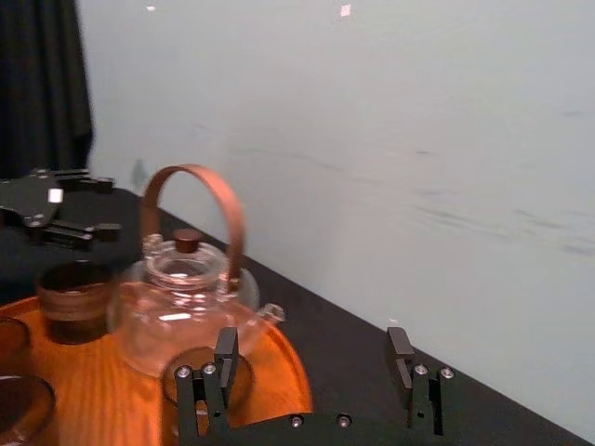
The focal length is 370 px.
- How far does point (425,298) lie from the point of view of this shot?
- ~42.8 centimeters
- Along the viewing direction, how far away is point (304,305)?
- ~49.1 centimeters
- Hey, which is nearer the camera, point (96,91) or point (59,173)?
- point (59,173)
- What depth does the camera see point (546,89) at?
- ~32.4 centimeters
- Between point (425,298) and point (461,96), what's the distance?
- ~22.5 centimeters
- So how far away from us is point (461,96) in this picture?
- ~36.9 centimeters
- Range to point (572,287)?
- ~33.4 centimeters
